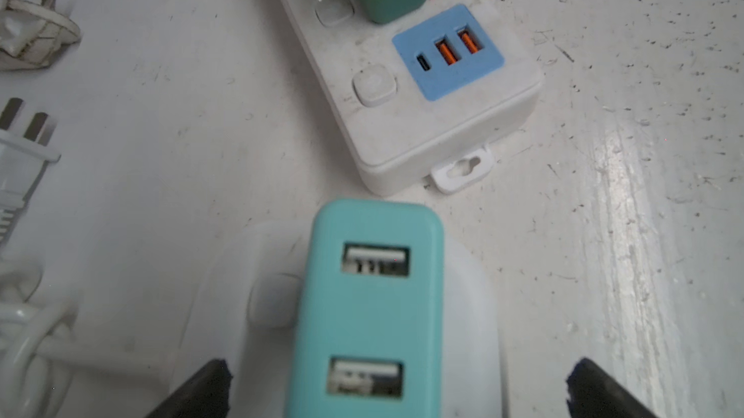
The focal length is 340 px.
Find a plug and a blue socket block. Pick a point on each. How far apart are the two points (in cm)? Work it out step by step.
Plug: at (9, 158), depth ~ 15.0 cm
Blue socket block: at (439, 76), depth ~ 13.0 cm
Offset in the image plane ~ 19.0 cm
Depth offset = 15.0 - 13.0 = 2.0 cm
Distance = sqrt(offset in the image plane**2 + depth offset**2) = sqrt(19.0**2 + 2.0**2) = 19.1 cm
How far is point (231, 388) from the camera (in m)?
0.100
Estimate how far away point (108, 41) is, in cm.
19.3
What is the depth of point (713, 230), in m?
0.131
